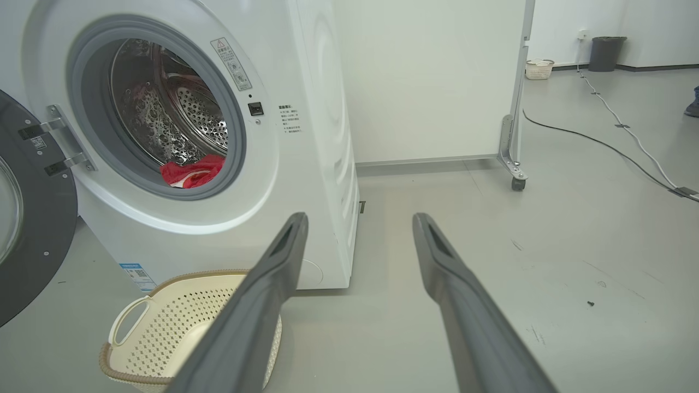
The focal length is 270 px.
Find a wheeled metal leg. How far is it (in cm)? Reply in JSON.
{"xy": [505, 160], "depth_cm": 104.6}
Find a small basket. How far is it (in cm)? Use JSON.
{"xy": [142, 361], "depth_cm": 50.5}
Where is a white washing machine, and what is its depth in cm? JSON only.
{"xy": [159, 82], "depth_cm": 75.0}
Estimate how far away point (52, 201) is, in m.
0.470
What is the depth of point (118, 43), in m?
0.457
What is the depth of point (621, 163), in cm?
103.2
